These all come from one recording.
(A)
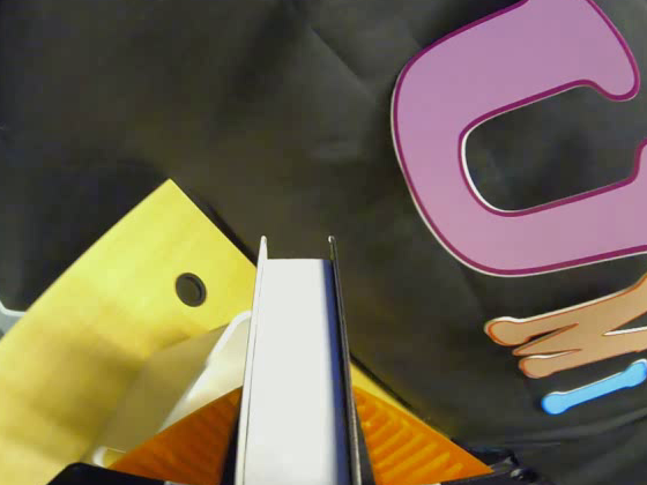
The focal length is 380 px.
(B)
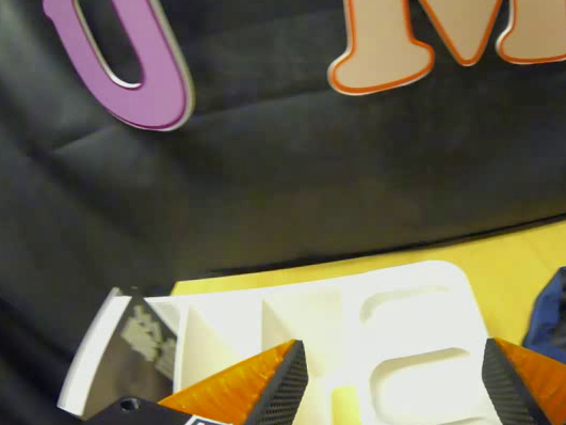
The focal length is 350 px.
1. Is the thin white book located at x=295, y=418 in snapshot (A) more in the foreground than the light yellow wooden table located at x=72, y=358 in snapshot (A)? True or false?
true
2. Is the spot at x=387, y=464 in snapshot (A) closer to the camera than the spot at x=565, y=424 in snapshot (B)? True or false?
false
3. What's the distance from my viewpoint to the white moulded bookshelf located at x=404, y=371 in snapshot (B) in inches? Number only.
8.7
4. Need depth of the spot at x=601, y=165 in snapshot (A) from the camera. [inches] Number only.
11.8
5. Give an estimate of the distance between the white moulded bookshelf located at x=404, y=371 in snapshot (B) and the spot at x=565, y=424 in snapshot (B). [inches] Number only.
7.4
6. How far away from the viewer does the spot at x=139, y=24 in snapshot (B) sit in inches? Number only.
12.7
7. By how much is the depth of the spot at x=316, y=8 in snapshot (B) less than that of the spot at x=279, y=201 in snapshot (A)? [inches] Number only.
6.9
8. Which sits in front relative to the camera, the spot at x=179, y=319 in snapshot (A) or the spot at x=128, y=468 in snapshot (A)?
spot at x=128, y=468 in snapshot (A)
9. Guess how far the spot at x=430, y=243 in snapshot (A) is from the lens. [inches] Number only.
17.7
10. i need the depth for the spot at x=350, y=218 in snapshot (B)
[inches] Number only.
18.5
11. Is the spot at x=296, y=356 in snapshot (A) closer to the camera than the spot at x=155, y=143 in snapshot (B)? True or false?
true
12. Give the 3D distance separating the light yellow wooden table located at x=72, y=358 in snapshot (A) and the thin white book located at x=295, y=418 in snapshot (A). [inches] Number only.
13.2
